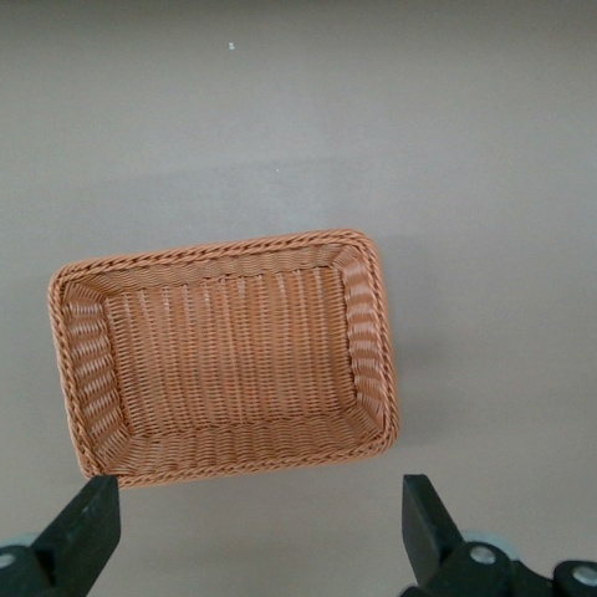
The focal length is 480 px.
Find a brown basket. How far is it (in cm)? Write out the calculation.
Location: (374, 336)
Opposite edges: (61, 380), (389, 338)
Apparent size = √((389 - 61)² + (380 - 338)²) = 331 px
Actual size ≈ 34.0 cm
Distance from the camera = focal length × actual size / apparent size = 480 × 34.0 / 331 = 49.3 cm
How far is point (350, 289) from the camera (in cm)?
53.8
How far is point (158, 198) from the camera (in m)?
0.539
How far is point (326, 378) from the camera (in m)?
0.556
